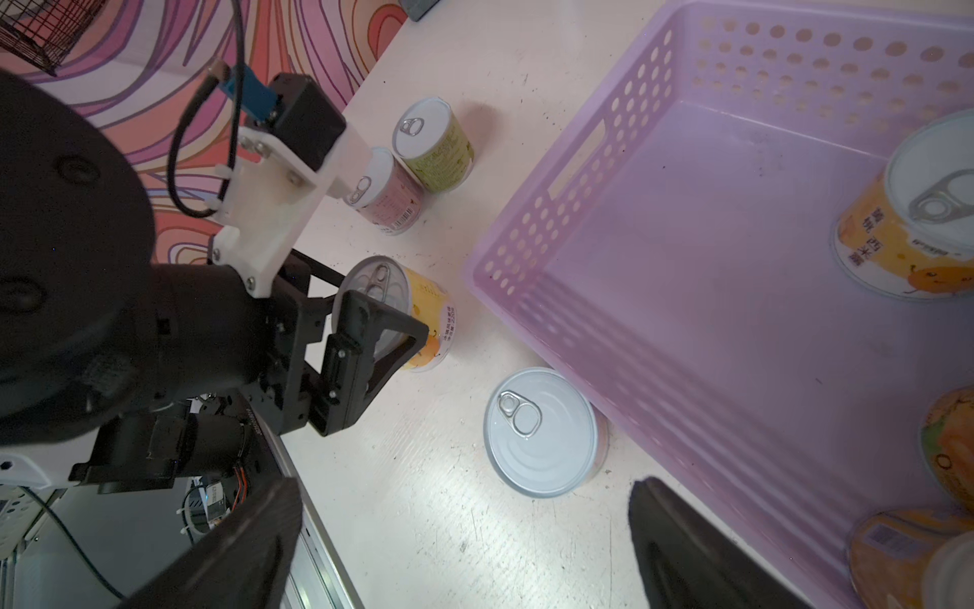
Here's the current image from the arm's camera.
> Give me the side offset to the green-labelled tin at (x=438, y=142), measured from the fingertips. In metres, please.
Roughly 0.04 m left for the green-labelled tin at (x=438, y=142).
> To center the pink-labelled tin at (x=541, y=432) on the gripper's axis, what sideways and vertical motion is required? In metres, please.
Aligning the claw with the pink-labelled tin at (x=541, y=432) in the tool frame takes 0.04 m right and 0.08 m down.
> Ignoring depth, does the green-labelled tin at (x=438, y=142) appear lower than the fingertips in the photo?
No.
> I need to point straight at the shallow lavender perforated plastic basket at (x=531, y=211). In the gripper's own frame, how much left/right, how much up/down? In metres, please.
The in-plane displacement from the gripper axis to the shallow lavender perforated plastic basket at (x=531, y=211) amounts to 0.05 m right and 0.03 m up.
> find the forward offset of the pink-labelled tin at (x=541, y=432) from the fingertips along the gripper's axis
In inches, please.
4 in from the fingertips.
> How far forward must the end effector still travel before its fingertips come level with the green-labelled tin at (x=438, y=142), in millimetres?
328 mm.
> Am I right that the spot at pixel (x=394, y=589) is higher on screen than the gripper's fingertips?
No.
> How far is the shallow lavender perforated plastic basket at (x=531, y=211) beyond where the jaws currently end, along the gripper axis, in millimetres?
That'd be 208 mm.
